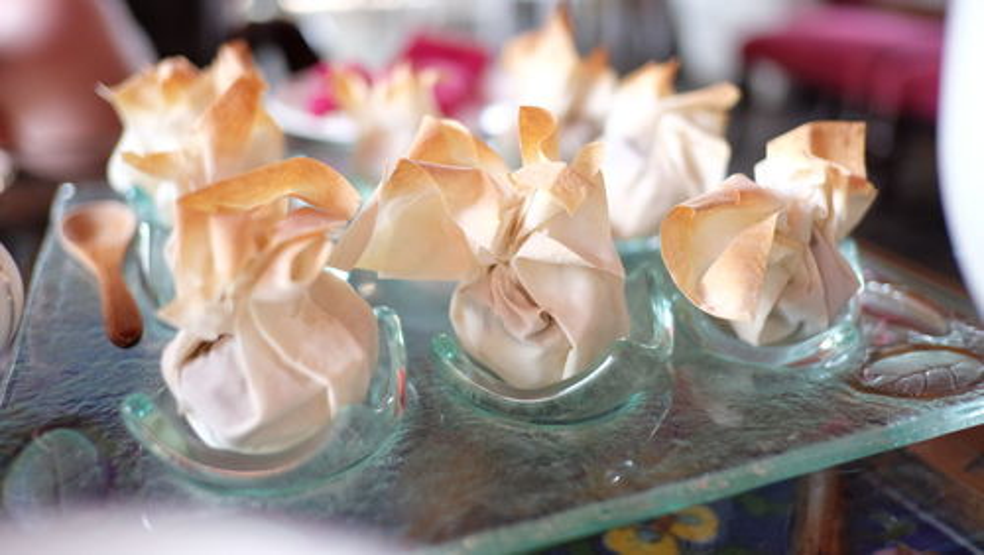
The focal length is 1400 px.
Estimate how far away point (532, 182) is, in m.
0.38
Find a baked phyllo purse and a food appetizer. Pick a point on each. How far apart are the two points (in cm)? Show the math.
Baked phyllo purse: pixel (502, 254), depth ≈ 38.5 cm
Food appetizer: pixel (264, 308), depth ≈ 35.5 cm
Offset in the image plane ≈ 6.2 cm
Depth offset = 38.5 − 35.5 = 3.0 cm
Straight-line distance = √(offset in the image plane² + depth offset²) = √(6.2² + 3.0²) = 6.9 cm
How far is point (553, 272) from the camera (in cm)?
38.1
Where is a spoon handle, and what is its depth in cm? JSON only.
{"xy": [119, 309], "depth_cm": 44.0}
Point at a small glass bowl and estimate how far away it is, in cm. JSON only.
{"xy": [292, 461], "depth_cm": 35.4}
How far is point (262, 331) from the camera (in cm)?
35.6
